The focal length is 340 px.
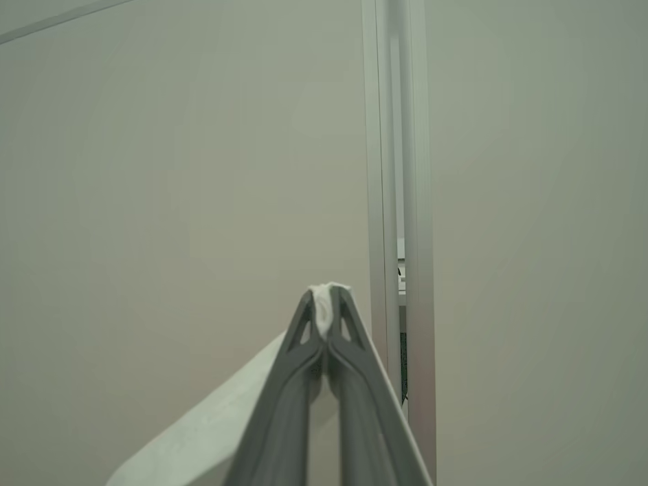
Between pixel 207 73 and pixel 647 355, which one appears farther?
pixel 207 73

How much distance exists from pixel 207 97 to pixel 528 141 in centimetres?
37.6

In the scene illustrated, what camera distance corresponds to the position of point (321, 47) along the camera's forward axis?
403 millimetres

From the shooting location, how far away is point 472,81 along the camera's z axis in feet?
1.27

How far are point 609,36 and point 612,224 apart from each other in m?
0.19

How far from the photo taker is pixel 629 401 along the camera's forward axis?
1.100 feet

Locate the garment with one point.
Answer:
[205,427]

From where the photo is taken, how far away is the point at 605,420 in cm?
34.0

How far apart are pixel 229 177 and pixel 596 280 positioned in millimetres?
434

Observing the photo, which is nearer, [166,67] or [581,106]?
[581,106]

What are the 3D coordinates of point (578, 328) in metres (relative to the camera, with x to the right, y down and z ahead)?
(0.276, 0.093, 0.360)

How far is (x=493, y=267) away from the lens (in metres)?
0.39

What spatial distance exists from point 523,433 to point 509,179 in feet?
0.94

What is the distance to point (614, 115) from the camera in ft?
1.18

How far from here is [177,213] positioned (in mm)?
442

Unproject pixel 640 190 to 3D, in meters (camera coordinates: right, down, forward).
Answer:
(0.334, -0.055, 0.355)

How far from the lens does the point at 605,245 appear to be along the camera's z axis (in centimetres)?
36.1
